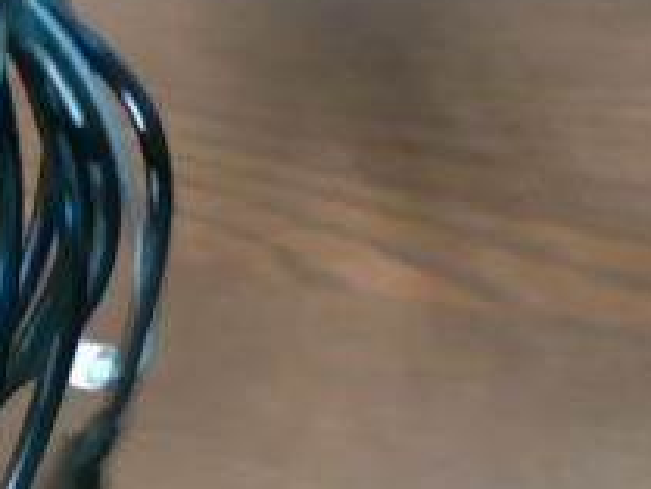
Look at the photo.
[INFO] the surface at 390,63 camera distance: 43.5 centimeters
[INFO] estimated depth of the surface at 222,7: 49.6 centimeters
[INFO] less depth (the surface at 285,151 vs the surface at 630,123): The surface at 630,123
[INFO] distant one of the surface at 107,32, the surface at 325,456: The surface at 107,32
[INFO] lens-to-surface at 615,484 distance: 32.8 centimeters
